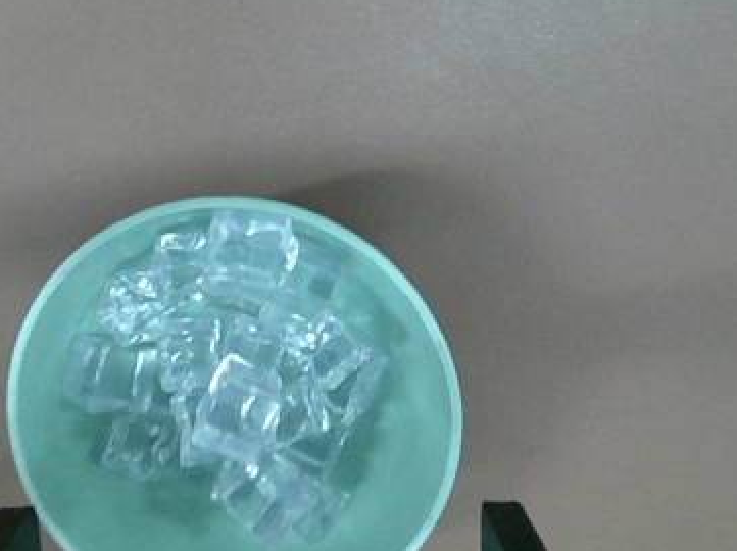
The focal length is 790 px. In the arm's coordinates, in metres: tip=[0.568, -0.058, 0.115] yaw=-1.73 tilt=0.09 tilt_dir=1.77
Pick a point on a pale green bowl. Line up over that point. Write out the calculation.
Pale green bowl: at (156, 543)
Spot straight below the gripper: (301, 380)
Gap right in the picture ≈ -0.049 m
Gap up in the picture ≈ -0.055 m
Picture right, in the arm's axes = (cos(yaw), sin(yaw)) = (cos(-1.73), sin(-1.73)) = (-0.159, -0.987)
Picture up, in the arm's axes = (-sin(yaw), cos(yaw)) = (0.987, -0.159)
Move = gap right × picture right + gap up × picture up = -0.049 × (-0.159, -0.987) + (-0.055) × (0.987, -0.159) = (-0.046, 0.057) m
Target = tip + move = (0.568, -0.058) + (-0.046, 0.057) = (0.522, -0.001) m
Length of the move = √((-0.046)² + 0.057²) = 0.073 m
Lined up before moving (within 0.02 m)? 0.073 ≥ 0.02, so no
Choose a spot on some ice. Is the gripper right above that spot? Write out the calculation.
Ice: at (237, 411)
Spot straight below the gripper: (301, 380)
Gap right in the picture ≈ -0.022 m
Gap up in the picture ≈ -0.011 m
Picture right, in the arm's axes = (cos(yaw), sin(yaw)) = (cos(-1.73), sin(-1.73)) = (-0.159, -0.987)
Picture up, in the arm's axes = (-sin(yaw), cos(yaw)) = (0.987, -0.159)
Move = gap right × picture right + gap up × picture up = -0.022 × (-0.159, -0.987) + (-0.011) × (0.987, -0.159) = (-0.007, 0.023) m
Target = tip + move = (0.568, -0.058) + (-0.007, 0.023) = (0.561, -0.035) m
Length of the move = √((-0.007)² + 0.023²) = 0.024 m
Lined up (within 0.02 m)? 0.024 ≥ 0.02, so no
